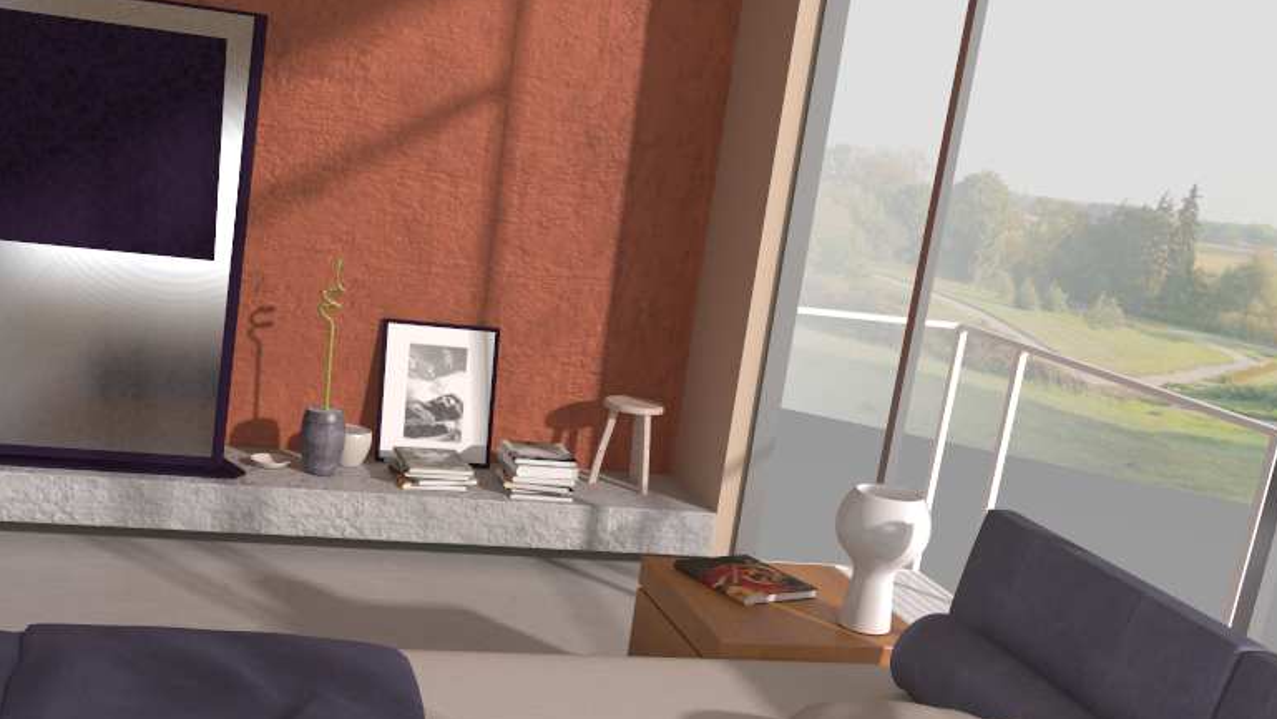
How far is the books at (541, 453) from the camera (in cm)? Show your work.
Edges: (496, 451), (573, 455)
Physical size ≈ 29.8 cm
Size in pixels = √((573 − 496)² + (455 − 451)²) = 77 px
Focal length ≈ 1470 px
Depth = focal length × physical size ÷ size in pixels = 1470 × 29.8 ÷ 77 = 568.9 cm
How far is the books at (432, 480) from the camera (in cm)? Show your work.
Edges: (391, 474), (474, 480)
Physical size ≈ 31.4 cm
Size in pixels = √((474 − 391)² + (480 − 474)²) = 83 px
Depth = focal length × physical size ÷ size in pixels = 1470 × 31.4 ÷ 83 = 556.1 cm
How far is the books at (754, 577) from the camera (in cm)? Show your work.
Edges: (675, 562), (815, 594)
Physical size ≈ 37.1 cm
Size in pixels = √((815 − 675)² + (594 − 562)²) = 144 px
Depth = focal length × physical size ÷ size in pixels = 1470 × 37.1 ÷ 144 = 378.7 cm
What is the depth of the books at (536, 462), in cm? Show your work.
Edges: (495, 452), (577, 467)
Physical size ≈ 31.7 cm
Size in pixels = √((577 − 495)² + (467 − 452)²) = 83 px
Depth = focal length × physical size ÷ size in pixels = 1470 × 31.7 ÷ 83 = 561.4 cm
